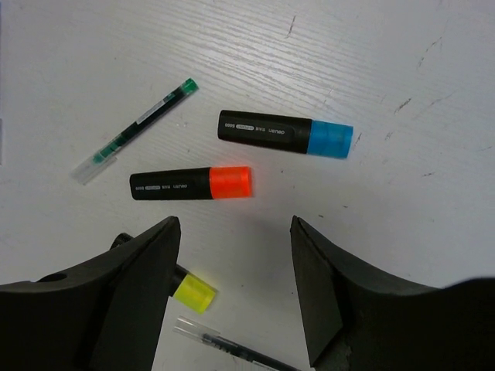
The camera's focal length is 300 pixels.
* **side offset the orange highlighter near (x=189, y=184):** 1.7 in left
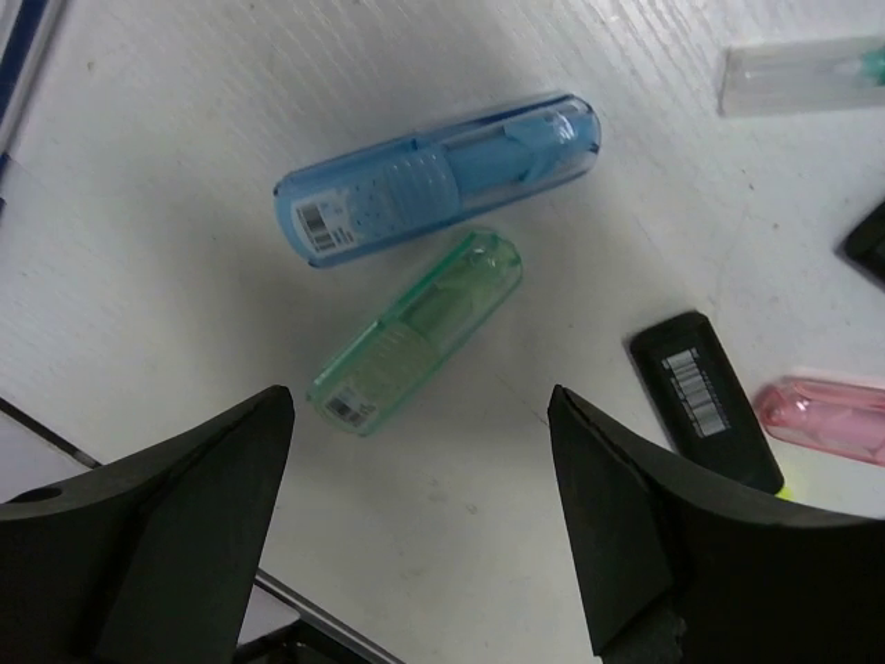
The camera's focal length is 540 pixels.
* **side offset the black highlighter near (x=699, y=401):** 3.3 in right
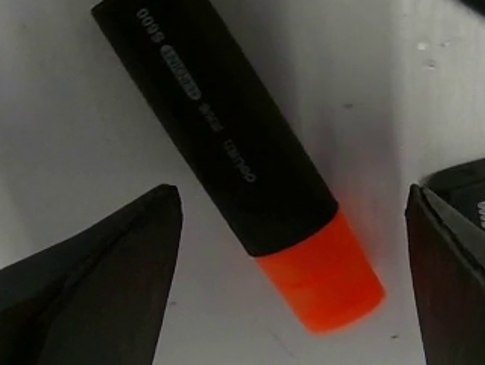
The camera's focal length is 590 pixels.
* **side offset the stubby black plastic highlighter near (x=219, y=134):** 0.7 in left
